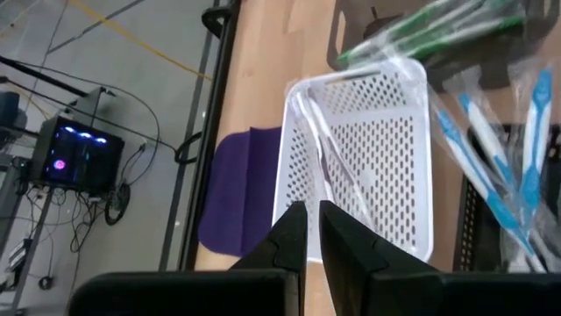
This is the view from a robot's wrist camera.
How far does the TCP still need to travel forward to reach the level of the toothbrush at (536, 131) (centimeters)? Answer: 11.9 centimeters
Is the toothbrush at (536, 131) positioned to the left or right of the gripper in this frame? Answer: right
